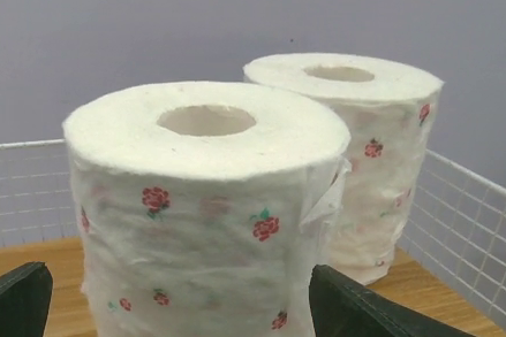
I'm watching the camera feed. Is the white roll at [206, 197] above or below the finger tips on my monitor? In the 2D image, the white roll at [206, 197] is above the finger tips.
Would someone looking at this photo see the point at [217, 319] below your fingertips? Yes.
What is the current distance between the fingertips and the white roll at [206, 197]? About 1.2 inches from the white roll at [206, 197].
